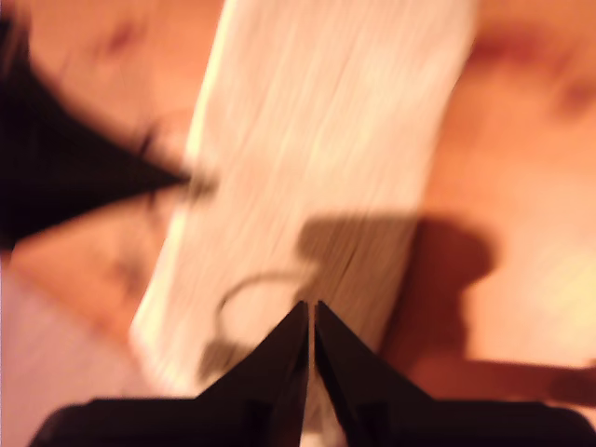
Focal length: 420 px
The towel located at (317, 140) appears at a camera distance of 9.3 inches.
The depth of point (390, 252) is 8.3 inches.
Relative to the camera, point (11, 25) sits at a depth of 8.0 inches.
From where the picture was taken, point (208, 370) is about 9.8 inches away.
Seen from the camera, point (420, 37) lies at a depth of 8.7 inches.
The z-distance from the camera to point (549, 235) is 7.2 inches.
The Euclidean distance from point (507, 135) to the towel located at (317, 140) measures 3.7 inches.
